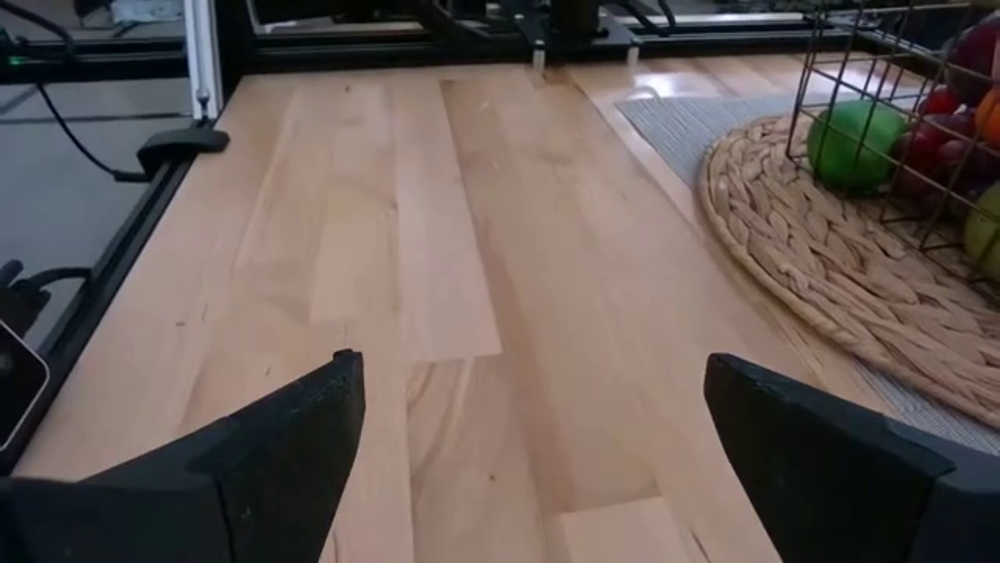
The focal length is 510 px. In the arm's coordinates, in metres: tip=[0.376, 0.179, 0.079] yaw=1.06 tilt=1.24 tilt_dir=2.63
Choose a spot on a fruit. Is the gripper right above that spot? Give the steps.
Fruit: at (852, 171)
Where the gripper would land: (529, 557)
Offset right in the picture ≈ 0.212 m
Offset up in the picture ≈ 0.217 m
Picture right, in the arm's axes = (cos(yaw), sin(yaw)) = (cos(1.06), sin(1.06)) = (0.489, 0.872)
Picture up, in the arm's axes = (-sin(yaw), cos(yaw)) = (-0.872, 0.489)
Move = offset right · picture right + offset up · picture up = 0.212 · (0.489, 0.872) + 0.217 · (-0.872, 0.489) = (-0.086, 0.291) m
Goal = tip + move = (0.376, 0.179) + (-0.086, 0.291) = (0.290, 0.470) m
Distance to move = √((-0.086)² + 0.291²) = 0.303 m
Lined up (within 0.02 m)? 0.303 ≥ 0.02, so no
